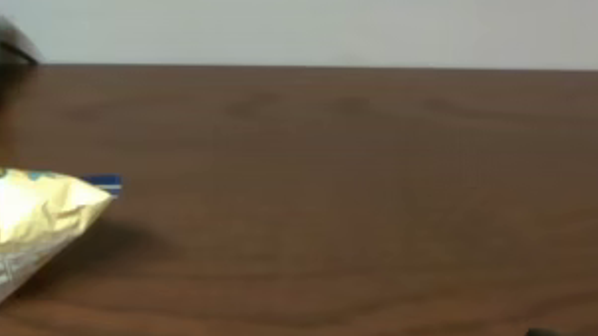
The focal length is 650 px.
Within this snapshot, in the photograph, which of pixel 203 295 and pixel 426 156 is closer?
pixel 203 295

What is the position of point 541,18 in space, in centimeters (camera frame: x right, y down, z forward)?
(20.9, -13.2, 61.9)

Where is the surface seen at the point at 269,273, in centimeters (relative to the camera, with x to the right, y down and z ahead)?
(-1.8, 5.9, 36.3)

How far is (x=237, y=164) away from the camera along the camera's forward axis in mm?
459

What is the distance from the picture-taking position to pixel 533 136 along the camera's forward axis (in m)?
0.523

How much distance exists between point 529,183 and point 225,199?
0.203 metres

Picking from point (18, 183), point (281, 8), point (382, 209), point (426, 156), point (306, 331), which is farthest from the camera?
point (281, 8)

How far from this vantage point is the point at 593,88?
605 mm

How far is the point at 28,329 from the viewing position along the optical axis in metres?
0.310

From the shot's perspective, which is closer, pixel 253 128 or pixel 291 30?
pixel 253 128

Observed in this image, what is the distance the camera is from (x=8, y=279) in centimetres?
29.6

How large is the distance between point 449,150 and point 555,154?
0.073 meters

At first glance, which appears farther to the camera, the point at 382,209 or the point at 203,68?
the point at 203,68

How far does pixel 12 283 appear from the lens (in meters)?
0.304

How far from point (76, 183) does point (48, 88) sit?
0.938 feet

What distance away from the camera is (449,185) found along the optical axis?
454mm

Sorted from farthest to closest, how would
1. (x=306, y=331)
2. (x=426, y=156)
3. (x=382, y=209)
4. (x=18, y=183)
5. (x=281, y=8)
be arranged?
(x=281, y=8) > (x=426, y=156) > (x=382, y=209) > (x=306, y=331) > (x=18, y=183)

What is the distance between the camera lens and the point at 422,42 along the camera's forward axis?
0.620 metres

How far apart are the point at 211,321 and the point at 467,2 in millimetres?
402

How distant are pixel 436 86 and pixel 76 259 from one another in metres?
0.356

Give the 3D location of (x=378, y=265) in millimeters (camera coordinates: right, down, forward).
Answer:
(42, 55, 378)

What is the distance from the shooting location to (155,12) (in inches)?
22.75

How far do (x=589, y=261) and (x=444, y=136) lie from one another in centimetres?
14.8
